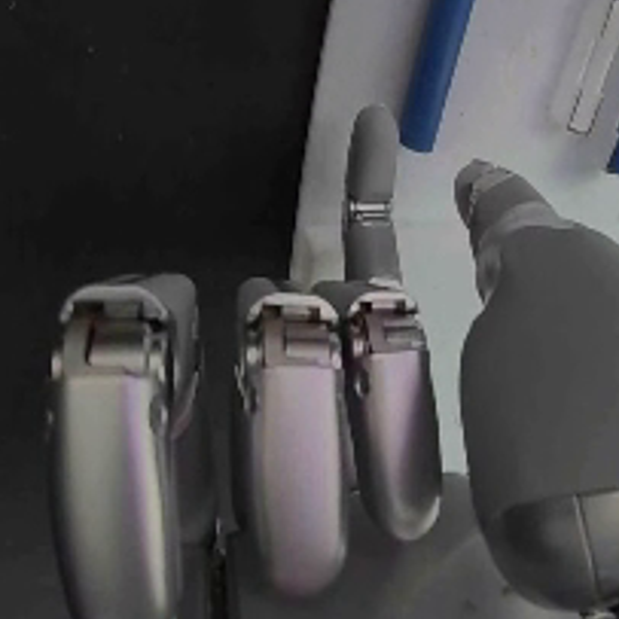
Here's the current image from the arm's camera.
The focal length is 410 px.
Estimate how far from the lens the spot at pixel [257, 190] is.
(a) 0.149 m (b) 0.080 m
a

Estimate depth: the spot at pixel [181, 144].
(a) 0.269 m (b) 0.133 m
b

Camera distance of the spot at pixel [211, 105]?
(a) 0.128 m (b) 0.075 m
a

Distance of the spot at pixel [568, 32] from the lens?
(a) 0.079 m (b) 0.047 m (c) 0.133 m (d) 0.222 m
c

